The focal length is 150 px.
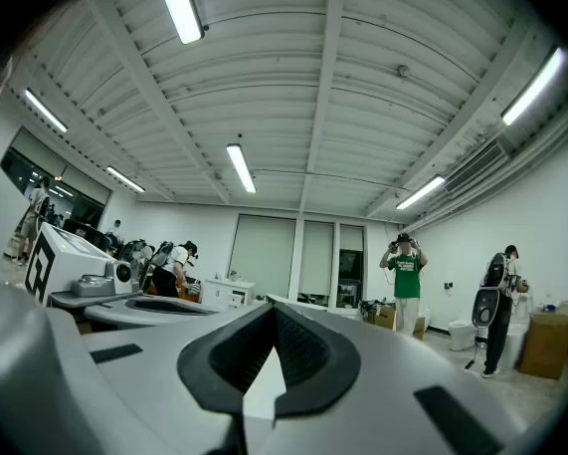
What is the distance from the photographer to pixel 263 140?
6.656 ft

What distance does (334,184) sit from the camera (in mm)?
2880

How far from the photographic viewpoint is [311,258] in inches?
145.38

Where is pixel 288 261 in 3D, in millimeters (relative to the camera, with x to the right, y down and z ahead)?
(127, 838, 3661)

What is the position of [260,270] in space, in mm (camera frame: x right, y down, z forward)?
(-582, 1057, 3578)

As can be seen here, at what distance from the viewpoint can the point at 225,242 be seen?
145.21 inches

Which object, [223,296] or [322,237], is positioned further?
[322,237]

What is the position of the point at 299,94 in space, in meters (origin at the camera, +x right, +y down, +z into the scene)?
(0.193, -1.455, 1.325)

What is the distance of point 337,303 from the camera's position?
3395 mm

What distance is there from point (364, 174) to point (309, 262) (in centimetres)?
231.8

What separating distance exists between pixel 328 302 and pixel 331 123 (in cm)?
358.0

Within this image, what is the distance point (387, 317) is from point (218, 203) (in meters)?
4.53

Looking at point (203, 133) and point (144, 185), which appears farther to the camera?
point (144, 185)

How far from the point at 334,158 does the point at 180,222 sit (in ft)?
13.95

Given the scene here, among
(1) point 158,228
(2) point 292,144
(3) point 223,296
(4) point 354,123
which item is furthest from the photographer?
(1) point 158,228

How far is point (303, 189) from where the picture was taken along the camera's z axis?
114.10 inches

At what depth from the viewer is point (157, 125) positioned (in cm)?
160.4

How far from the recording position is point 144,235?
3.64 metres

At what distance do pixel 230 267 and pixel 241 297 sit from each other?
1.01 m

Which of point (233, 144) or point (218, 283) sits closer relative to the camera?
point (233, 144)

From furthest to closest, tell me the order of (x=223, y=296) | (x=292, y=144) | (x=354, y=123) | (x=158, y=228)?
1. (x=158, y=228)
2. (x=223, y=296)
3. (x=292, y=144)
4. (x=354, y=123)

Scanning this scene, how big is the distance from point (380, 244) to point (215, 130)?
4334 mm

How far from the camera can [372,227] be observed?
3742 millimetres
